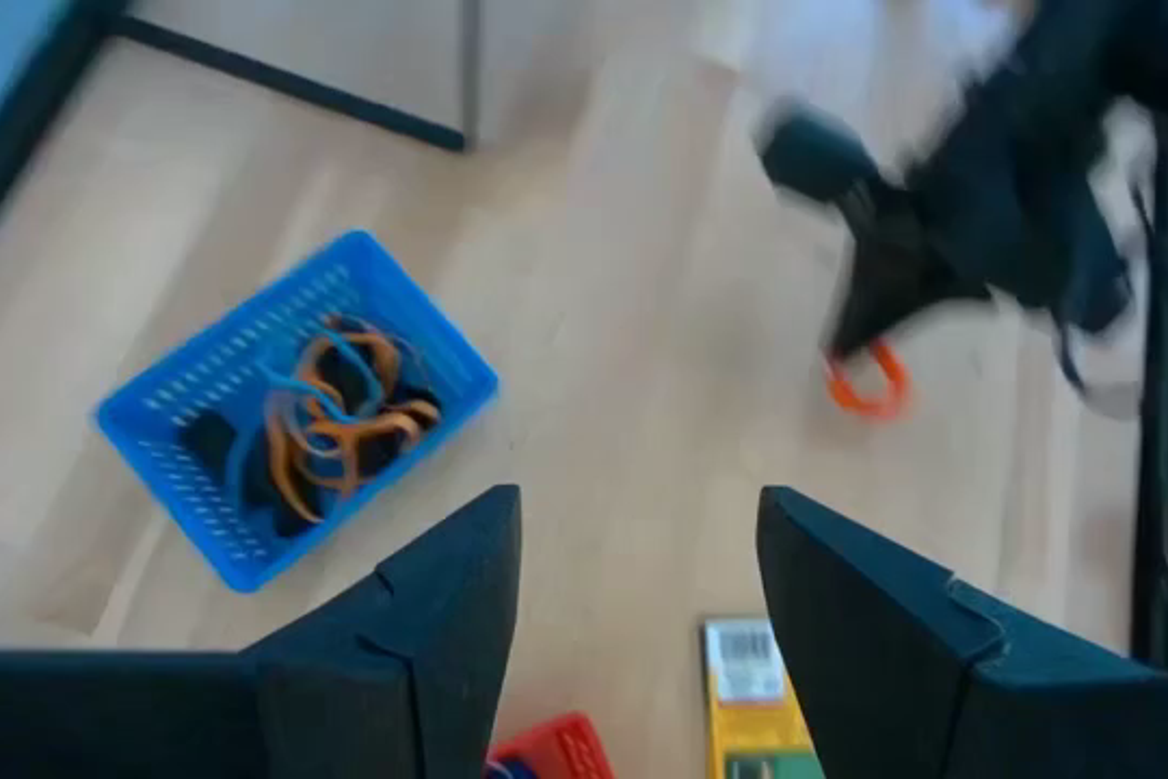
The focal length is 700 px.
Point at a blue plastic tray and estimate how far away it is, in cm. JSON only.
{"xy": [353, 280], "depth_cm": 38.2}
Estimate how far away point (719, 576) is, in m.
0.397
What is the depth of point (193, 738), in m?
0.035
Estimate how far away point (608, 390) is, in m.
0.417
